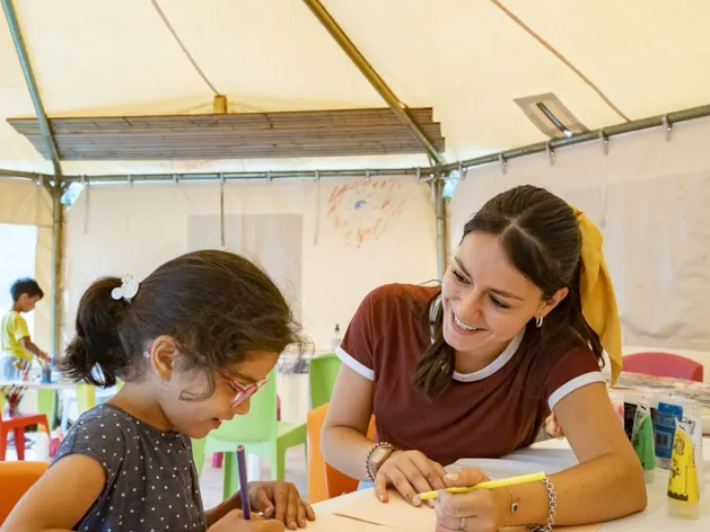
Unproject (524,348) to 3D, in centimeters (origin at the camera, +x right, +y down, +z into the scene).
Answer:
(34, 17, 139)

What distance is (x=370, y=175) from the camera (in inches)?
195

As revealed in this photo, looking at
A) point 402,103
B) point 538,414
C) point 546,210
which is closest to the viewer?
point 546,210

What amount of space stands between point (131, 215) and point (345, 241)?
1.59 metres

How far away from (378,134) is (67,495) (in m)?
4.03

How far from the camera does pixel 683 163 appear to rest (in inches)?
134

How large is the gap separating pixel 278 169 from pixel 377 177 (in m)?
0.72

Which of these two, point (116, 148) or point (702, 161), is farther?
point (116, 148)

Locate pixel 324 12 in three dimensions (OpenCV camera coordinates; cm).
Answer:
(-17, -137, 387)

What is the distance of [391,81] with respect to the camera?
419cm

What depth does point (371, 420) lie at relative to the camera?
64.8 inches

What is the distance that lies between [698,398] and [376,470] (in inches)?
53.0

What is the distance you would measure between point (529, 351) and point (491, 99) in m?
2.83

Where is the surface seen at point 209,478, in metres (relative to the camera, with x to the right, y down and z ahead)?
(-0.81, 1.18, 3.79)

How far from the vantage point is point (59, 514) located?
74 centimetres

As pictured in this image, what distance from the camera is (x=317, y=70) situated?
4.19 metres

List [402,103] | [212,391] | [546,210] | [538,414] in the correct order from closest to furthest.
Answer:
1. [212,391]
2. [546,210]
3. [538,414]
4. [402,103]

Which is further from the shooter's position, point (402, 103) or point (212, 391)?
point (402, 103)

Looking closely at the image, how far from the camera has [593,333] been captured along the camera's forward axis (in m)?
1.37

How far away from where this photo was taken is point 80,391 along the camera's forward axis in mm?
3699

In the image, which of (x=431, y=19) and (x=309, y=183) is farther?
(x=309, y=183)

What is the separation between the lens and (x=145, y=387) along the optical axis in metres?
0.98

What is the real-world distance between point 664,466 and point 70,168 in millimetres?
4712
